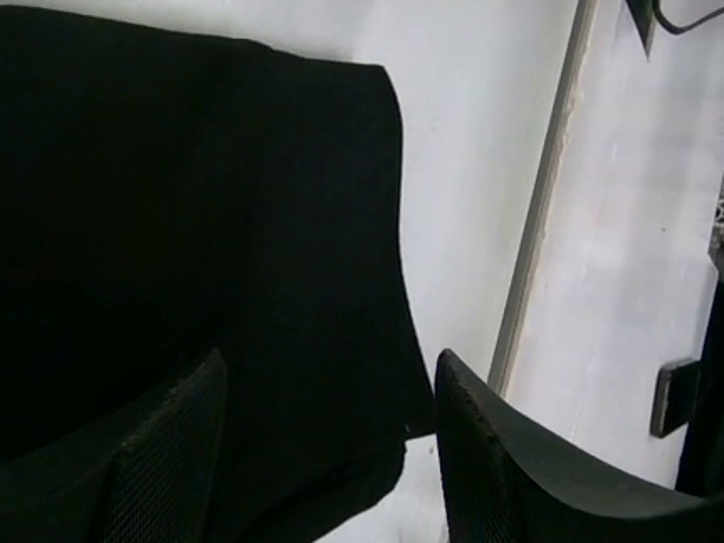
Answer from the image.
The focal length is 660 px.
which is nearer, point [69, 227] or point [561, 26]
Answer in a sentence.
Pretty sure it's point [69, 227].

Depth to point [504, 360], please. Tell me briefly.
Depth: 0.405 m.

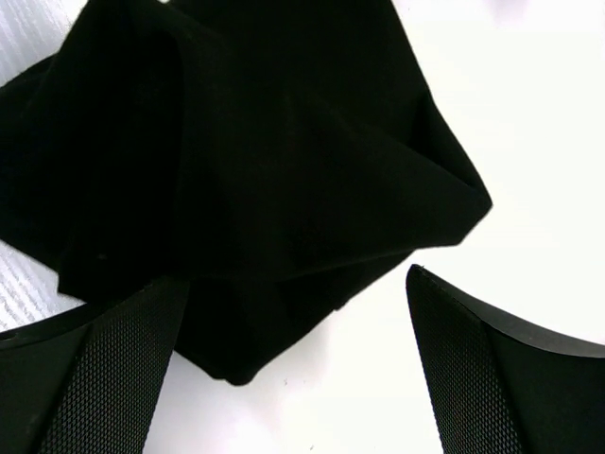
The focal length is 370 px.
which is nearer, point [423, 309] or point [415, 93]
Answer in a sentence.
Pretty sure it's point [423, 309].

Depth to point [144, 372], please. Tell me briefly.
Depth: 0.110 m.

